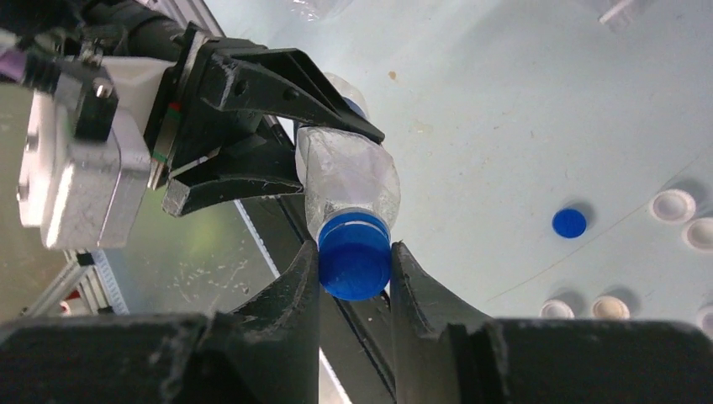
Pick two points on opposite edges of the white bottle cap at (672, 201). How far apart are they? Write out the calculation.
Physical span ≈ 3.2 cm
Endpoints: (672, 188), (672, 223)
Apparent span = 223 - 188 = 35 px
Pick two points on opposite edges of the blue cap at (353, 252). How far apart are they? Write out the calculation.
Physical span ≈ 3.5 cm
Endpoints: (353, 212), (355, 299)
Apparent span = sqrt((355 - 353)^2 + (299 - 212)^2) = 87 px
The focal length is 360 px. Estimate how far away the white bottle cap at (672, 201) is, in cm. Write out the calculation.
Depth = focal length * physical span / apparent span = 360 * 3.2 / 35 = 32.9 cm
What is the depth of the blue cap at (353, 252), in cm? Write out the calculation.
Depth = focal length * physical span / apparent span = 360 * 3.5 / 87 = 14.5 cm
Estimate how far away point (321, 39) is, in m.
0.492
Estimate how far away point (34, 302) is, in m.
0.780
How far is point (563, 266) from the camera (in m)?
0.370
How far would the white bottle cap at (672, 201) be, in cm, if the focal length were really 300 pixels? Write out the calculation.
Depth = focal length * physical span / apparent span = 300 * 3.2 / 35 = 27.4 cm
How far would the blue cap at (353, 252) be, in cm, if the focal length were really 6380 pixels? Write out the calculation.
Depth = focal length * physical span / apparent span = 6380 * 3.5 / 87 = 256.7 cm
